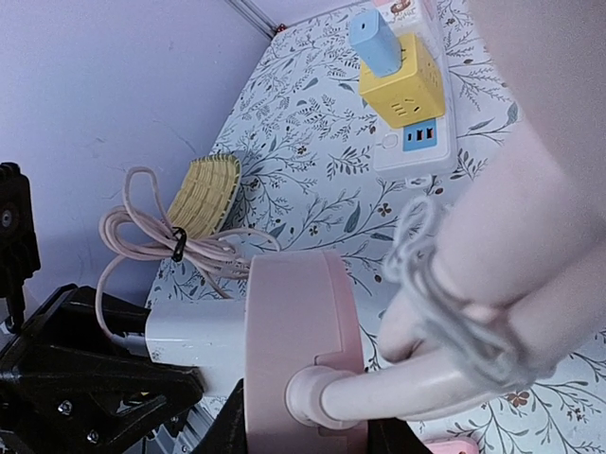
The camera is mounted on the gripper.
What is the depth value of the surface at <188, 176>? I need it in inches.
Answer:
approximately 21.9 in
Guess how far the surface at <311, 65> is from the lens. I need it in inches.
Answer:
approximately 18.9 in
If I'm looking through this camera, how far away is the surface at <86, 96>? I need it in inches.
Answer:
approximately 18.3 in
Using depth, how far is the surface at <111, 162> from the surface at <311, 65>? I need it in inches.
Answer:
approximately 16.1 in
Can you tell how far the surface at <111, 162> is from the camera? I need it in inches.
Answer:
approximately 20.9 in
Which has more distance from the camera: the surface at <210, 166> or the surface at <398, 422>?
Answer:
the surface at <210, 166>
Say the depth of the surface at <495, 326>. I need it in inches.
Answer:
approximately 1.9 in
